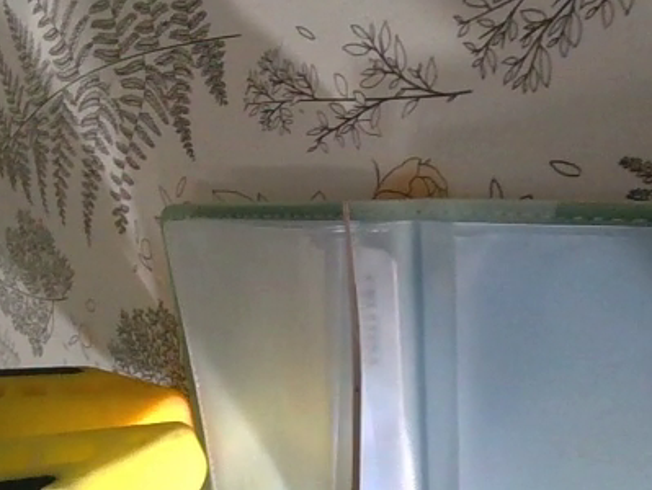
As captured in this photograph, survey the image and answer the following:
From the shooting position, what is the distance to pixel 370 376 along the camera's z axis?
0.417 feet

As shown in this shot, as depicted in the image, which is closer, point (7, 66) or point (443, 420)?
point (443, 420)

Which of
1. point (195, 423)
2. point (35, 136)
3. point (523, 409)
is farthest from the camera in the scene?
point (35, 136)

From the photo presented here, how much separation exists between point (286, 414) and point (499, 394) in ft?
0.187

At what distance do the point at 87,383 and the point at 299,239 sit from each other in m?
0.082

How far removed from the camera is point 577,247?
0.322 feet

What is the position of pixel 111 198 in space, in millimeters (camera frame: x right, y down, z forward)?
(-66, -14, 201)

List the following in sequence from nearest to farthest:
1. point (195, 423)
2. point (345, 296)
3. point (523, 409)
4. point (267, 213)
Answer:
point (523, 409) < point (345, 296) < point (267, 213) < point (195, 423)

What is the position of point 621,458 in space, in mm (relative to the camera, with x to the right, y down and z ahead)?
(47, 34, 97)

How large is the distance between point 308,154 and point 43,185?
0.134m

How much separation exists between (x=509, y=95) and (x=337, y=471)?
8.6 centimetres

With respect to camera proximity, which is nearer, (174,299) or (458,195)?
(458,195)

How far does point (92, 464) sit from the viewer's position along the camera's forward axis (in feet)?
0.432

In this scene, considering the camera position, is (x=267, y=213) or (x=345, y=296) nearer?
(x=345, y=296)

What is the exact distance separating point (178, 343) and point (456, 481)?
0.096m

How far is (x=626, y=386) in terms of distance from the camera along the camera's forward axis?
3.74 inches

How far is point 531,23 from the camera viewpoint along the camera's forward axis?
0.340 ft

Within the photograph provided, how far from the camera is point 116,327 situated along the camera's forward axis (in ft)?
0.689

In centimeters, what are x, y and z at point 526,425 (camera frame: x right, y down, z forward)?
(3.5, 3.1, 10.7)

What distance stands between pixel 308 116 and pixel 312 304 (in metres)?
0.040

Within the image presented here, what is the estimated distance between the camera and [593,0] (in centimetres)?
9.7

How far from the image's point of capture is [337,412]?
0.446 ft

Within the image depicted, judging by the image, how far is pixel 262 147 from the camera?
0.151m
